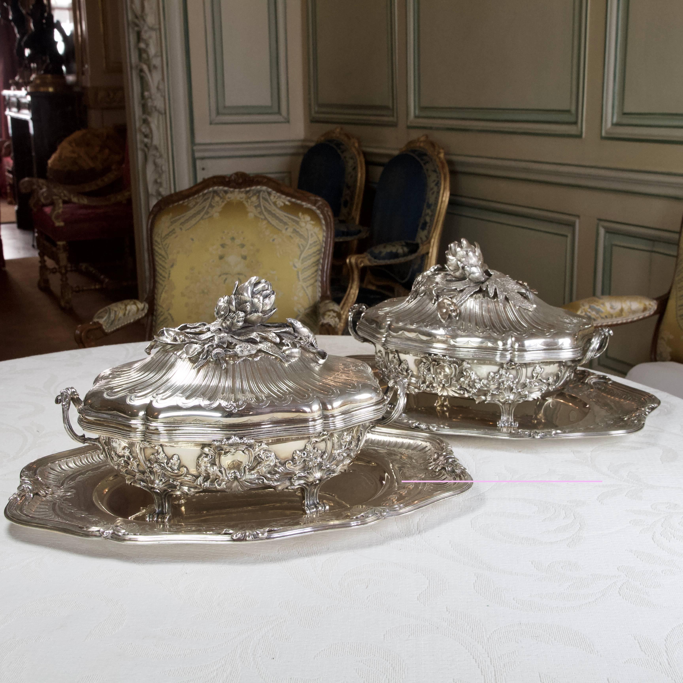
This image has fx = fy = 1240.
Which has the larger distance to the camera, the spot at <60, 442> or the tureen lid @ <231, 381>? the spot at <60, 442>
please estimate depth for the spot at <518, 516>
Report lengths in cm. roughly 142 centimeters
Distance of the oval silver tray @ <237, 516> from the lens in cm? roughly 139 centimeters
